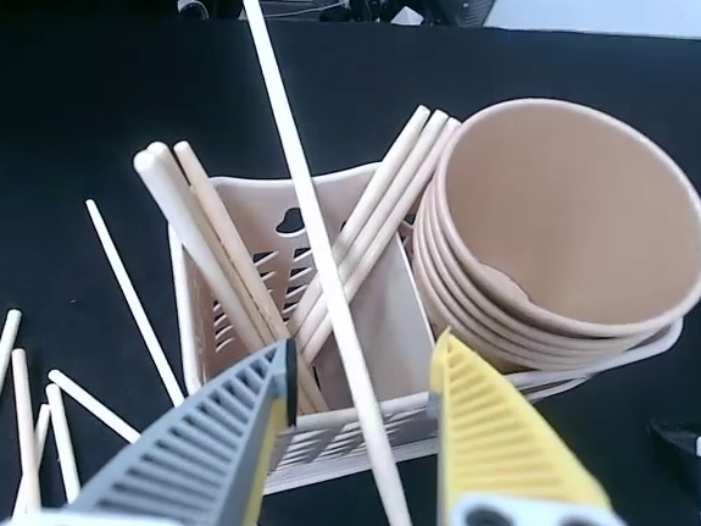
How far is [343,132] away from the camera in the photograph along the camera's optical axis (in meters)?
0.388

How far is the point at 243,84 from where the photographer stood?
390 mm

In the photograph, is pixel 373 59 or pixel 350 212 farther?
pixel 373 59

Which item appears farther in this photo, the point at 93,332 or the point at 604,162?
the point at 93,332

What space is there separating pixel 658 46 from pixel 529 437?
52.1 centimetres

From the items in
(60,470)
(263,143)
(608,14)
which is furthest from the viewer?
(608,14)

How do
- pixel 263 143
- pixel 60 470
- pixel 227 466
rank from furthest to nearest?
pixel 263 143 > pixel 60 470 > pixel 227 466

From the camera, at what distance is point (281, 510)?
272 mm

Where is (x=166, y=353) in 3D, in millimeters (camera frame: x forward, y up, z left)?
(295, -49, 99)

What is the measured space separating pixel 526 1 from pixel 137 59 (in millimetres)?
876

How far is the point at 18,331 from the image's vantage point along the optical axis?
28.4 centimetres

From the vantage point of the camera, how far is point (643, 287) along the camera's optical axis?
0.174 meters

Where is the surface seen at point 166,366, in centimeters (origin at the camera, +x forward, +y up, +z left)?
(29.1, -5.5, 9.8)

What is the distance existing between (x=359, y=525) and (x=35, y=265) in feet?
0.725

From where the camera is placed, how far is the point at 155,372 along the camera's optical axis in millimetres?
289

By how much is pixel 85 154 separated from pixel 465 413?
1.032 ft

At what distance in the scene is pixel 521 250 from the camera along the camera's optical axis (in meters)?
0.212

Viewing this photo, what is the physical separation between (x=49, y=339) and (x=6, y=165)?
0.387 ft

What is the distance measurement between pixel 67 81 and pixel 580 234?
33.5 centimetres

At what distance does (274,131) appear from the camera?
0.377 metres

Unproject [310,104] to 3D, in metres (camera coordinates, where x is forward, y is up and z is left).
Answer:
(0.394, 0.113, 0.029)

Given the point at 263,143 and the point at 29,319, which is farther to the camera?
the point at 263,143

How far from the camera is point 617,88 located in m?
0.464
